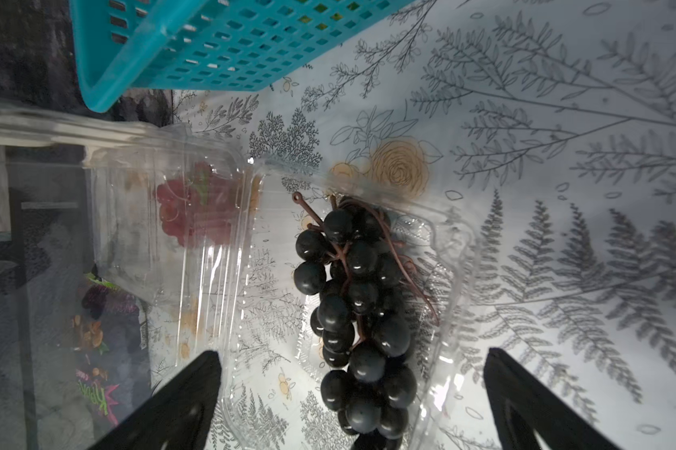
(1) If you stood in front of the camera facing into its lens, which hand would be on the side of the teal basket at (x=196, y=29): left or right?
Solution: Right.
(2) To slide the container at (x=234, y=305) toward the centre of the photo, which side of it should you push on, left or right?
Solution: Left.
